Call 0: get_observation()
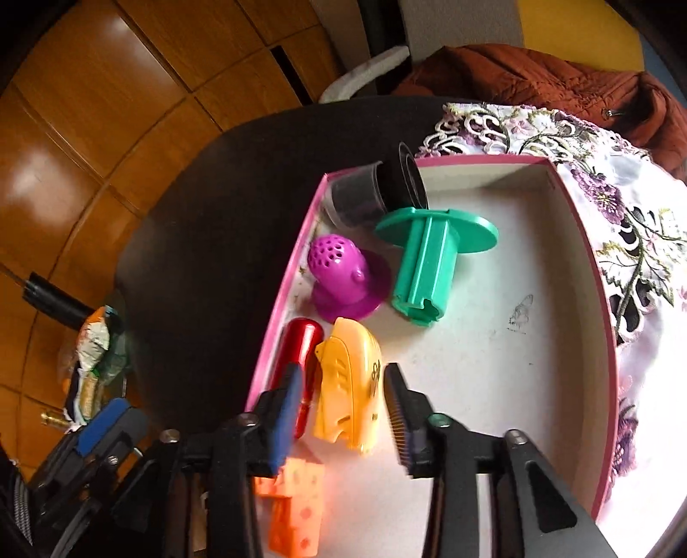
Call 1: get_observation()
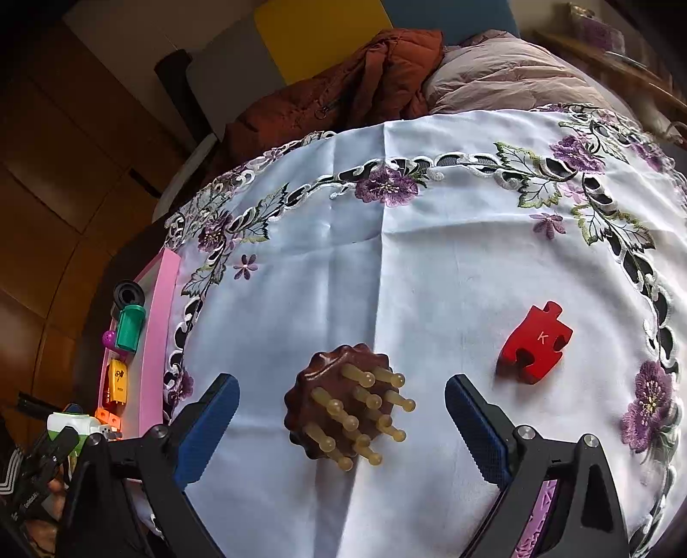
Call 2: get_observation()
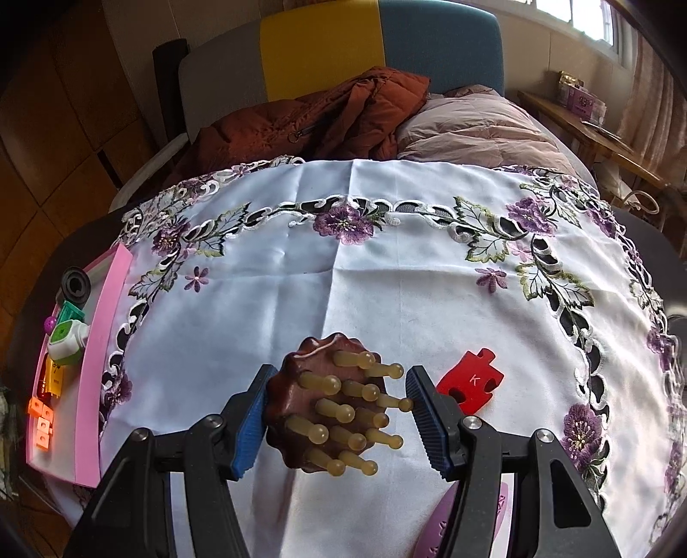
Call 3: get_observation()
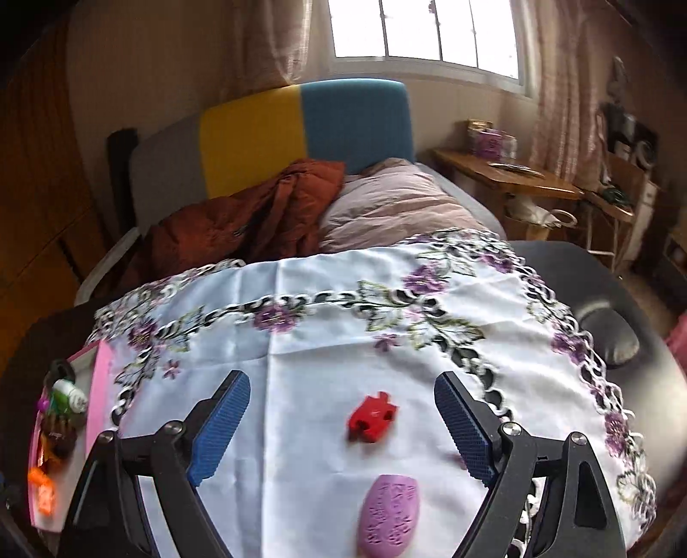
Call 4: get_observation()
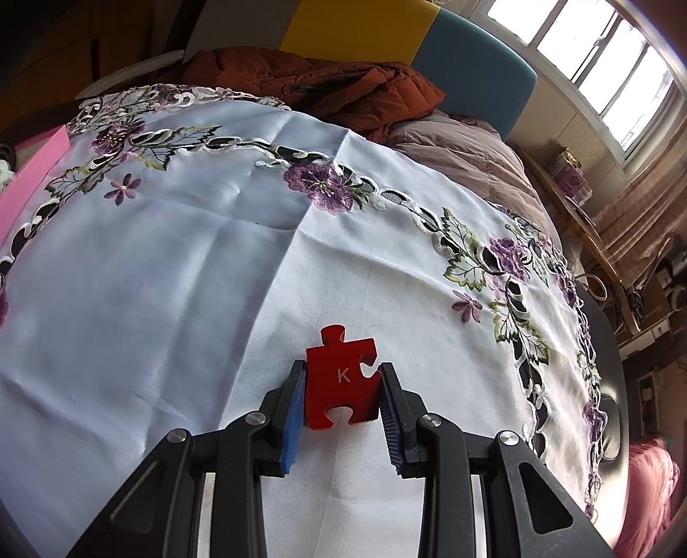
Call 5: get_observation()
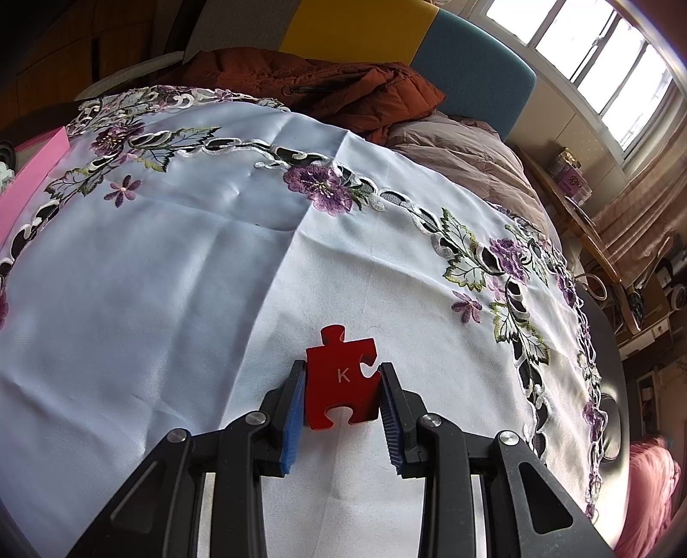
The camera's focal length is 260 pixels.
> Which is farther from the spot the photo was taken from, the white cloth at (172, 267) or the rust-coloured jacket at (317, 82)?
the rust-coloured jacket
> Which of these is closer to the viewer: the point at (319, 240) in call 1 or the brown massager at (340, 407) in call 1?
the brown massager at (340, 407) in call 1
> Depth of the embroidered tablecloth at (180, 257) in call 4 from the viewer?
about 0.125 m
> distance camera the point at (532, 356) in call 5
about 0.187 m
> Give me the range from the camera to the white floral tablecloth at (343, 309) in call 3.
about 0.337 m
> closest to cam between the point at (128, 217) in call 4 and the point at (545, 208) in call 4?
the point at (128, 217) in call 4
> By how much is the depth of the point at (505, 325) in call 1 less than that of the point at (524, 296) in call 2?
0.042 m
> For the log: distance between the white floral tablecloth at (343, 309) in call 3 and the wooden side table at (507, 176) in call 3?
about 0.808 m
